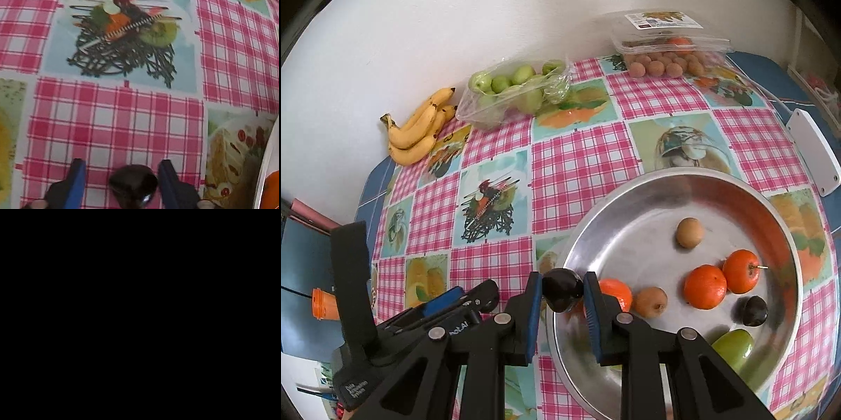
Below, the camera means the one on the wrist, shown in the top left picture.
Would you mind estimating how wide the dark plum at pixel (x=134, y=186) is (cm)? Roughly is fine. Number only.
3

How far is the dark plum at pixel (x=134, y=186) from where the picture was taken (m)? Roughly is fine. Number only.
0.11

